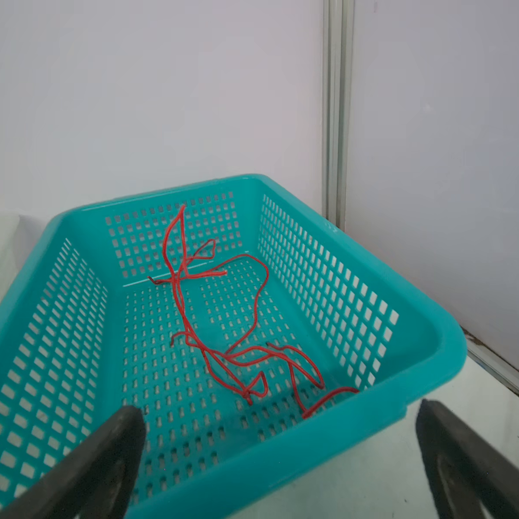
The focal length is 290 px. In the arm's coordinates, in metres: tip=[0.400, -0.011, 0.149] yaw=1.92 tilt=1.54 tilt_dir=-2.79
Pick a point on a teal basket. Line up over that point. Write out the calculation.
Teal basket: at (75, 354)
Going straight down, the gripper lands at: (281, 475)
Error right in the picture ≈ -0.171 m
Error up in the picture ≈ 0.117 m
Picture right, in the arm's axes = (cos(yaw), sin(yaw)) = (cos(1.92), sin(1.92)) = (-0.342, 0.940)
Picture up, in the arm's axes = (-sin(yaw), cos(yaw)) = (-0.940, -0.342)
Move = error right · picture right + error up · picture up = -0.171 · (-0.342, 0.940) + 0.117 · (-0.940, -0.342) = (-0.051, -0.201) m
Target = tip + move = (0.400, -0.011) + (-0.051, -0.201) = (0.349, -0.212) m
Length of the move = √((-0.051)² + (-0.201)²) = 0.207 m
Lined up before the move (within 0.02 m)? 0.207 ≥ 0.02, so no
